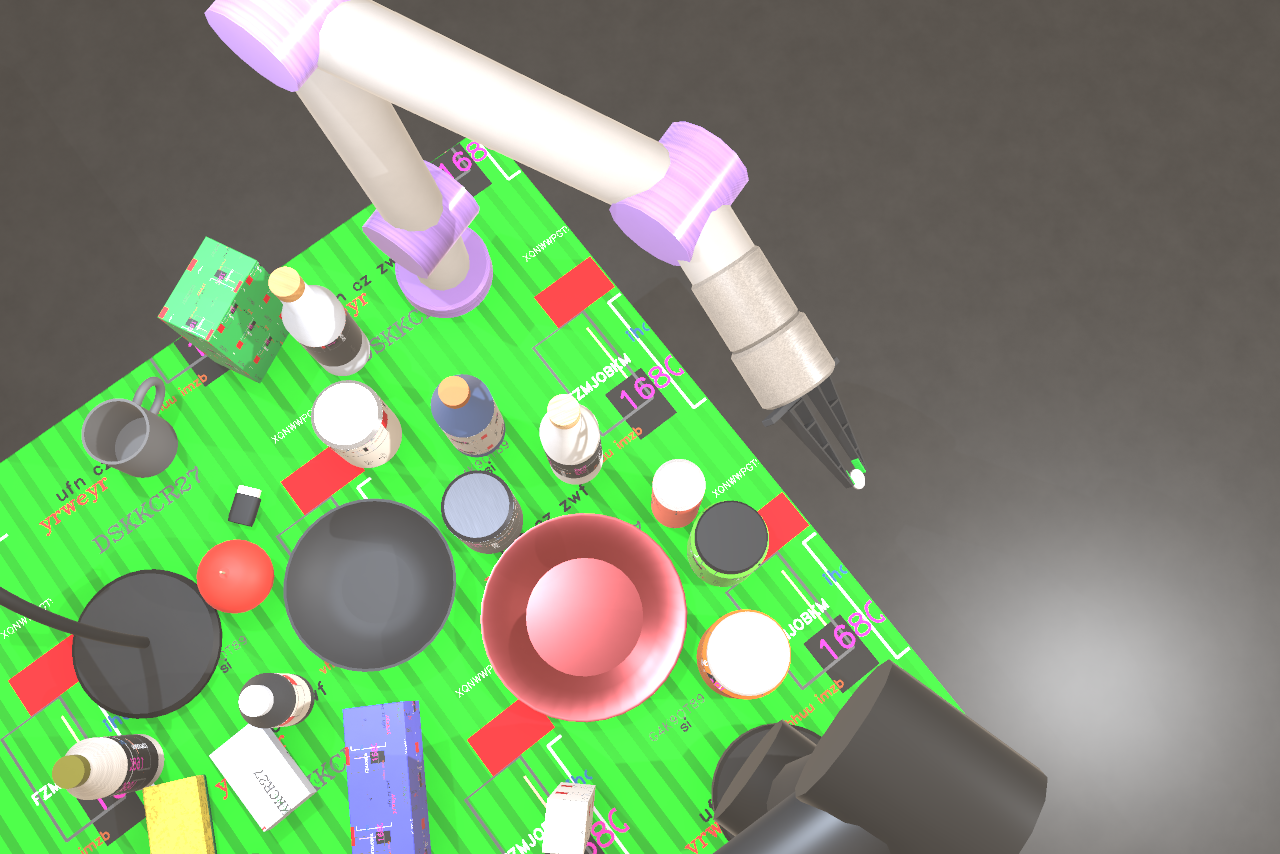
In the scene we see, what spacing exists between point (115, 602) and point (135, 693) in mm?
100

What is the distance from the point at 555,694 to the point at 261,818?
1.057 feet

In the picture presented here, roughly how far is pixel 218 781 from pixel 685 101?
137.7 cm

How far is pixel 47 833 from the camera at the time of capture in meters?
1.219

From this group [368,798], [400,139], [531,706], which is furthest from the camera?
[531,706]

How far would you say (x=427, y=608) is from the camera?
1259mm

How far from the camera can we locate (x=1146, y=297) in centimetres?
200.0

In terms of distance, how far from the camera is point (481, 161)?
4.547ft

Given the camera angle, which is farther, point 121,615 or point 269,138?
point 269,138

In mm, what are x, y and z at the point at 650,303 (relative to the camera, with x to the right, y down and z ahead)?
(18, -210, 1996)

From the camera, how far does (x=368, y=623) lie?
4.143 feet

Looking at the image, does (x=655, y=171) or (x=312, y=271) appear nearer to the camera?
(x=655, y=171)

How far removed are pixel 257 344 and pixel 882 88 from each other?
1281mm

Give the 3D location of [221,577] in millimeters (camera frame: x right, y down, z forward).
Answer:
(-431, 155, 1206)

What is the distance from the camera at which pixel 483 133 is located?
0.914 metres

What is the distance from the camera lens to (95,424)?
49.36 inches

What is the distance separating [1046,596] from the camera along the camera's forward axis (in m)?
1.888

